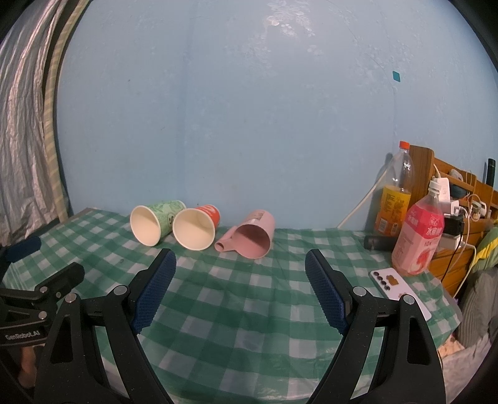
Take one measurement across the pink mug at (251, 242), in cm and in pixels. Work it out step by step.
Physical size: about 7.8 cm
Edges: (238, 225), (262, 256)
Apparent size = sqrt((262 - 238)^2 + (256 - 225)^2) = 39 px
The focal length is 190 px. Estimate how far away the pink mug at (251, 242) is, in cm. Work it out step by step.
Distance from the camera = focal length * physical size / apparent size = 190 * 7.8 / 39 = 38.0 cm
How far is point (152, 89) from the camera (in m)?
0.390
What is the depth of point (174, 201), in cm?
44.4
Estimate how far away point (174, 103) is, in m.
0.402
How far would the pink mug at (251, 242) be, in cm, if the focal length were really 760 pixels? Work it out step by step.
Distance from the camera = focal length * physical size / apparent size = 760 * 7.8 / 39 = 152.0 cm
